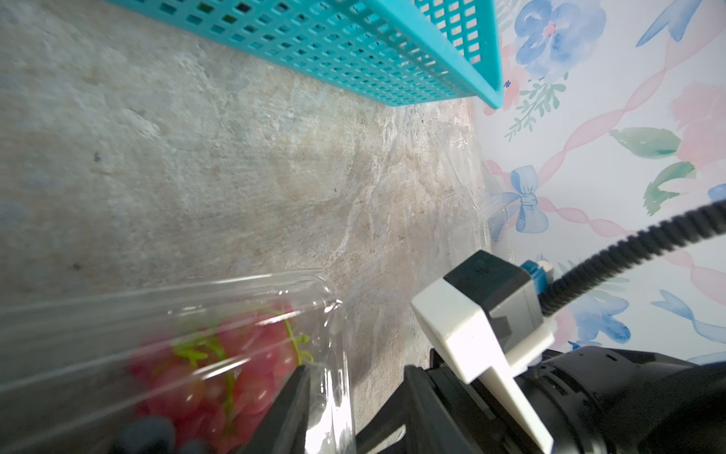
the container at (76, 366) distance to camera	9.7cm
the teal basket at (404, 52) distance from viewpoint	14.9cm
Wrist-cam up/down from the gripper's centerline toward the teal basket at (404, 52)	up
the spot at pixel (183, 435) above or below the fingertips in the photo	below
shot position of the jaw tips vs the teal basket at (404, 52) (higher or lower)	lower
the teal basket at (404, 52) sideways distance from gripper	right: 2.8cm
